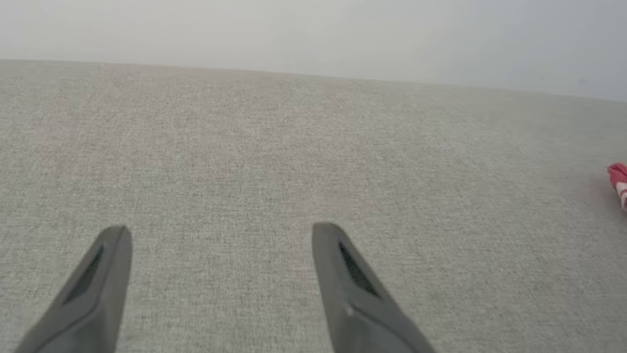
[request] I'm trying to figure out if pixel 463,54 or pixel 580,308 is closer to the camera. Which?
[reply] pixel 580,308
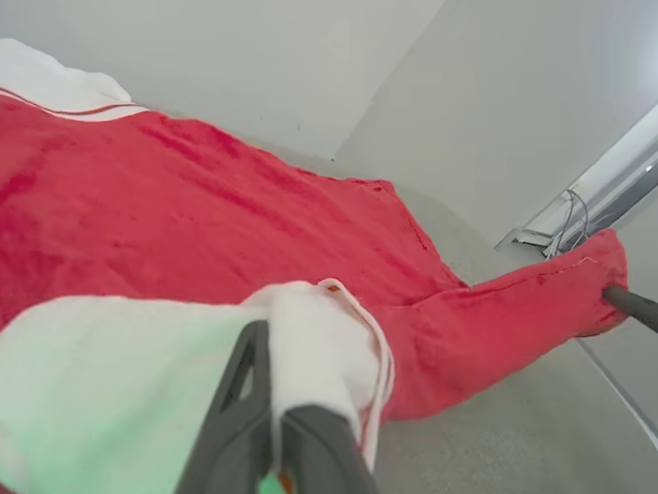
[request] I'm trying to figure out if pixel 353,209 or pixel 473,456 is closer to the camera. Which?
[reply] pixel 473,456
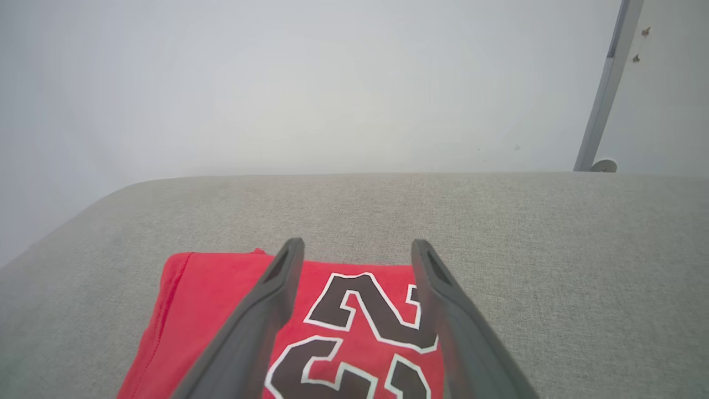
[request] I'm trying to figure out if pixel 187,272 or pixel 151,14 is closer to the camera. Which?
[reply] pixel 187,272
